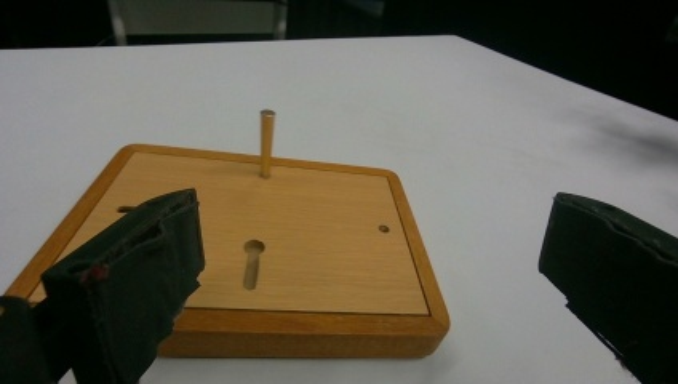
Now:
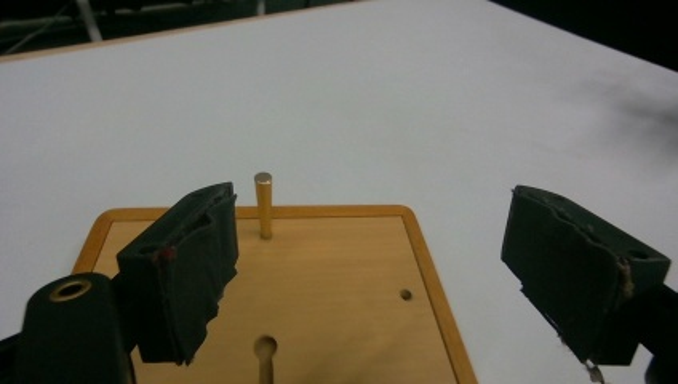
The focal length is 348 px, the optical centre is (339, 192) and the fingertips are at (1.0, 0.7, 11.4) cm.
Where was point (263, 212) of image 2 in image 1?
[263, 159]
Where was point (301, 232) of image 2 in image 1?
[296, 177]
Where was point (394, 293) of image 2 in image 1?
[373, 226]
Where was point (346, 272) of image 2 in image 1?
[332, 207]
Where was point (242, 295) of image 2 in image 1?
[239, 211]
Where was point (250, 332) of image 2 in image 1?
[243, 236]
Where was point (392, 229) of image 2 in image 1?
[377, 184]
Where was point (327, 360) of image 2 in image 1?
[307, 263]
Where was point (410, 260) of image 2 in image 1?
[390, 206]
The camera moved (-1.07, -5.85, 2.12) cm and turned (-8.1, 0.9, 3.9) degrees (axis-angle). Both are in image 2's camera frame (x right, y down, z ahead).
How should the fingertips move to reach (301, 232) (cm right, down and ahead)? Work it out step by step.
In image 1: (296, 177)
Lens distortion: small
Without the rotation = (296, 177) rotated by (8.1, -0.9, -3.9) degrees = (287, 130)
Parallax in y = 130 - 232 = -102 px
Pixels from centre = 130 - 192 = -62 px
Depth = (focal length * move down - pixels from centre * move ahead) / parallax = (348 * (-5.85) - (-62) * 2.12) / (-102) = (-2035.8 - (-131.44)) / (-102) = -1904.36 / (-102) = 18.7 cm
Right of the camera = (x - centre x) * depth / focal length = (301 - 339) * 18.7 / 348 = -2.0 cm
Down from the camera = (y - centre y) * depth / focal length = (232 - 192) * 18.7 / 348 = 2.1 cm
From the fingertips = (right, down, depth) - fingertips = (-2.0, 2.1, 18.7) - (1.0, 0.7, 11.4) = (-3.0, 1.4, 7.3) cm
Is that point where the fingertips would close? no
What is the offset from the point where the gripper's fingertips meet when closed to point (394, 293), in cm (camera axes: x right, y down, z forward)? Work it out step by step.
In image 1: (373, 226)
Lens distortion: small
Without the rotation = (373, 226) rotated by (8.1, -0.9, -3.9) degrees = (368, 175)
Parallax in y = 175 - 293 = -118 px
Pixels from centre = 175 - 192 = -17 px
Depth = (focal length * move down - pixels from centre * move ahead) / parallax = (348 * (-5.85) - (-17) * 2.12) / (-118) = (-2035.8 - (-36.04)) / (-118) = -1999.76 / (-118) = 16.9 cm
Right of the camera = (x - centre x) * depth / focal length = (394 - 339) * 16.9 / 348 = 2.7 cm
Down from the camera = (y - centre y) * depth / focal length = (293 - 192) * 16.9 / 348 = 4.9 cm
From the fingertips = (right, down, depth) - fingertips = (2.7, 4.9, 16.9) - (1.0, 0.7, 11.4) = (1.7, 4.2, 5.5) cm
Is that point where the fingertips would close? no
